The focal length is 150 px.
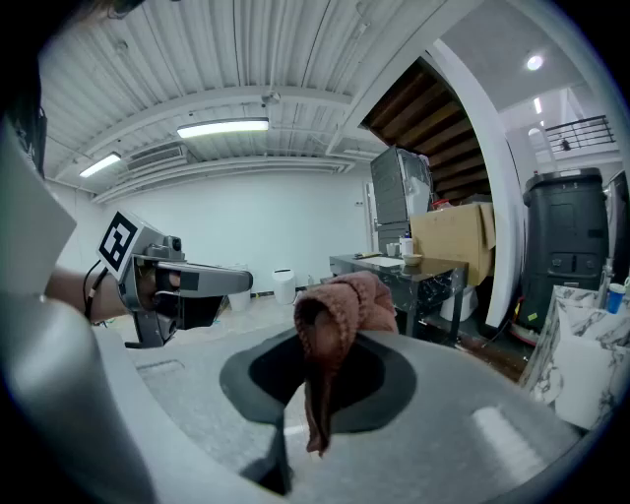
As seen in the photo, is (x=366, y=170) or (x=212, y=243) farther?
(x=366, y=170)

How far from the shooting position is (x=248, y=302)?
8.092 ft

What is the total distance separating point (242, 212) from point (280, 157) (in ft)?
4.11

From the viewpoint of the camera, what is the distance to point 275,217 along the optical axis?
2.86m

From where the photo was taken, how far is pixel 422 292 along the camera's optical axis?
0.52 meters

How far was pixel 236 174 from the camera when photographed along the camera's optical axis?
263.1cm

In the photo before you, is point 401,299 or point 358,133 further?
point 358,133

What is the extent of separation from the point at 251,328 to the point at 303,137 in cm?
318.9

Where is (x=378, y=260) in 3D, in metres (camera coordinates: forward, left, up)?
(1.103, -0.468, -0.097)

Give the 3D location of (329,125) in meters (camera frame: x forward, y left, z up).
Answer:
(2.053, -0.186, 2.021)

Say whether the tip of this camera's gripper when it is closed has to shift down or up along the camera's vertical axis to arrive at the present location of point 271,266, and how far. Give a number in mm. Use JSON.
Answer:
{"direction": "down", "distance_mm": 311}

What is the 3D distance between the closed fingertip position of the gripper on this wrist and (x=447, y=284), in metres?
0.80

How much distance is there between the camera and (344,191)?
3.22 m

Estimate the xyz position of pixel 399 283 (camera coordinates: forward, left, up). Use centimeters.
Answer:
(60.6, -36.1, -15.6)

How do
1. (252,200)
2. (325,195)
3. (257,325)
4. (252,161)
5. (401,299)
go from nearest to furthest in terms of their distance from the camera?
(401,299) < (257,325) < (252,161) < (252,200) < (325,195)

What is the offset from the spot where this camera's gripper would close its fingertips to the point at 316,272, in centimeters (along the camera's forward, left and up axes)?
(299.5, 2.4, -45.9)

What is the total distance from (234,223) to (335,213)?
6.812 ft

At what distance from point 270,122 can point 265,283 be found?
2752 mm

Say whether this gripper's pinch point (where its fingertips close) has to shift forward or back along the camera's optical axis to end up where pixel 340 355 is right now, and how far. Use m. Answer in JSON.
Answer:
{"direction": "back", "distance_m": 0.033}

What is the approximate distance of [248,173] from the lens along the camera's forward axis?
2692 millimetres

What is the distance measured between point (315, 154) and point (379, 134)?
138.6 cm

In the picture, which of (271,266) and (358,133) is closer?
(358,133)

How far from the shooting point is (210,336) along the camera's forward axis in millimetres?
1488

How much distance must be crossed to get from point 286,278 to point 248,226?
1261 millimetres

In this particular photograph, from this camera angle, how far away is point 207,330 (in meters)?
1.61

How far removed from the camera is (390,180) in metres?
1.50

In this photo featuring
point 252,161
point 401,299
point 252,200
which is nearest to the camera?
point 401,299
